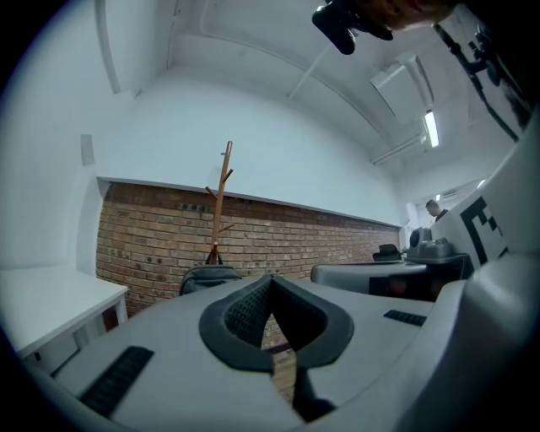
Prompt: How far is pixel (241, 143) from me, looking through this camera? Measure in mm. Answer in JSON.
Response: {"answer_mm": 982}

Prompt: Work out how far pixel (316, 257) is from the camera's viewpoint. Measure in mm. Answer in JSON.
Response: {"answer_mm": 1251}

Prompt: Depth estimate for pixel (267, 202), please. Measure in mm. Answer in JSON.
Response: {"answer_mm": 1139}

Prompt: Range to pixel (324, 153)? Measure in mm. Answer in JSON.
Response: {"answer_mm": 1446}

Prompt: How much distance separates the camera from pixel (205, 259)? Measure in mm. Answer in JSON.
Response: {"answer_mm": 837}

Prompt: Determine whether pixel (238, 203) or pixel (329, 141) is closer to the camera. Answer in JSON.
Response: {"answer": "pixel (238, 203)"}

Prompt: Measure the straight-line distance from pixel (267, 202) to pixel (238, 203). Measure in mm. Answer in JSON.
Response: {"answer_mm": 266}

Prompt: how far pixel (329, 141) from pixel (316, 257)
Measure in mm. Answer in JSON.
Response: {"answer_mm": 1584}

